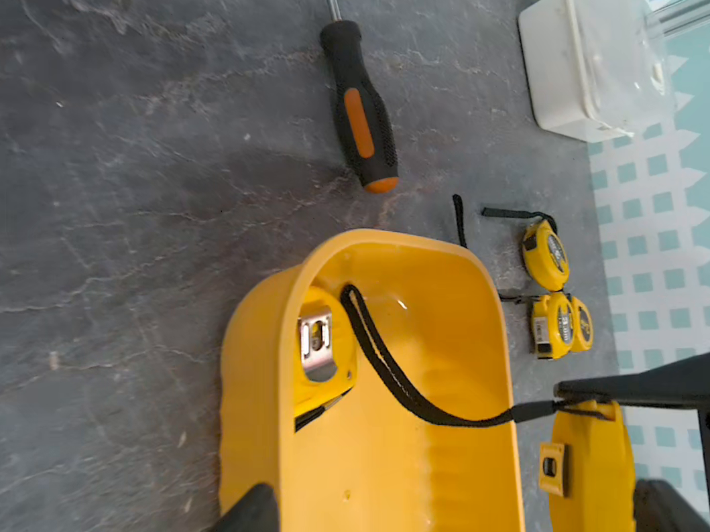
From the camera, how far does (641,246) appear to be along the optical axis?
67.3 cm

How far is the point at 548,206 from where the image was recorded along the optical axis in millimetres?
516

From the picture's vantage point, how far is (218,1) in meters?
0.244

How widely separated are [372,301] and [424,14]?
244mm

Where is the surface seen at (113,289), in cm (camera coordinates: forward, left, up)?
(19.6, 8.8, -0.8)

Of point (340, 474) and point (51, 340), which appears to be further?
point (340, 474)

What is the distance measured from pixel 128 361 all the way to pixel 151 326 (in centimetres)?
1.4

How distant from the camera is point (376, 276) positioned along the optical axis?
27.6cm

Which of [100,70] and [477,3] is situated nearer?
[100,70]

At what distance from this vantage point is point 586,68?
46.0cm

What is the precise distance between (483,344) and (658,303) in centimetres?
56.5

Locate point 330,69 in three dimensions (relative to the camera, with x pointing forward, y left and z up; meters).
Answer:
(0.291, 0.012, 0.116)

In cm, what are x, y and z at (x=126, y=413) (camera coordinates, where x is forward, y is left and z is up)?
(19.3, 8.2, -5.2)

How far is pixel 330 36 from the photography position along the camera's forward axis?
276mm

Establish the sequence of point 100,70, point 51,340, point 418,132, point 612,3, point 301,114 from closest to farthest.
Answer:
point 51,340 → point 100,70 → point 301,114 → point 418,132 → point 612,3

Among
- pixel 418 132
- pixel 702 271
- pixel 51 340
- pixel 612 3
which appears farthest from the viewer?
pixel 702 271

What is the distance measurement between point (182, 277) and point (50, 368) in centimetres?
5.2

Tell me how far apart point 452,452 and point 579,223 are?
0.446 m

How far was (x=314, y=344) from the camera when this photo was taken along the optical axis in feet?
0.724

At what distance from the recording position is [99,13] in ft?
0.676

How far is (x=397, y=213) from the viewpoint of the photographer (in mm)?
318

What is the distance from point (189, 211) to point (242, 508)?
0.153m

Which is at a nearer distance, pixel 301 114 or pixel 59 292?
pixel 59 292
